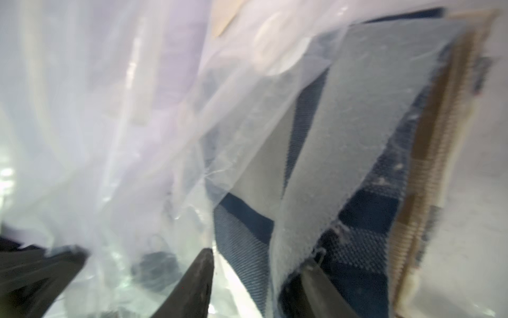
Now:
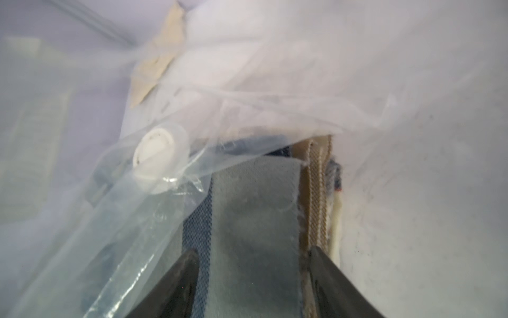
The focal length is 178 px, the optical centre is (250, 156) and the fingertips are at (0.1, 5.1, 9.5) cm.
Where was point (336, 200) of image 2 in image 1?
[469, 106]
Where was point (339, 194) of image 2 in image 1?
[475, 100]
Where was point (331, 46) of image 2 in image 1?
out of view
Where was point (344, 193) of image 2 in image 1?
[483, 98]
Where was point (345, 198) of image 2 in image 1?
[483, 105]
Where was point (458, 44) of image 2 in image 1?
out of view
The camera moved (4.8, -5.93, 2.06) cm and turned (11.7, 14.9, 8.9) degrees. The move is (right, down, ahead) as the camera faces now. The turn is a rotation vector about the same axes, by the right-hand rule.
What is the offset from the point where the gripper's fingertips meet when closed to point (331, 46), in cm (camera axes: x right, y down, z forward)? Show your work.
In image 1: out of view, so can't triangulate
Depth by eye ≈ 20.7 cm
Right of the camera ≈ 9.5 cm
Down from the camera ≈ -11.9 cm
From the fingertips = (right, down, depth) - fingertips = (9.5, -11.9, 20.7) - (0.1, 5.1, 9.5) = (9.4, -17.0, 11.2) cm
If I closed now, would that point be between the fingertips? no
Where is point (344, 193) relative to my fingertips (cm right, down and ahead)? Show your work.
In image 1: (483, 98)
Lens distortion: small, but non-square pixels can throw off triangulation
Depth by eye ≈ 17.6 cm
Right of the camera ≈ 9.3 cm
Down from the camera ≈ 3.4 cm
From the fingertips = (right, down, depth) - fingertips = (9.3, 3.4, 17.6) - (0.1, 5.1, 9.5) = (9.2, -1.7, 8.1) cm
If I closed now, would that point be between the fingertips? no
